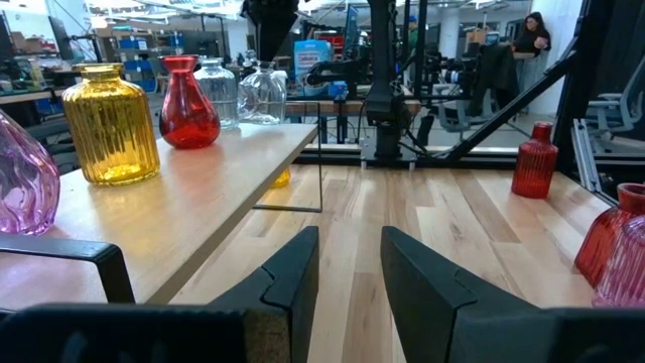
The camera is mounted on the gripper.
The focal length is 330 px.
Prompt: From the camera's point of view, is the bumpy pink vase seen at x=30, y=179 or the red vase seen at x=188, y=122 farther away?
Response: the red vase

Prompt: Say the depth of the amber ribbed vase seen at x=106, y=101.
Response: 24.7 cm

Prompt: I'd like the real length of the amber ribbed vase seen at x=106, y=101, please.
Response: 9.6 cm

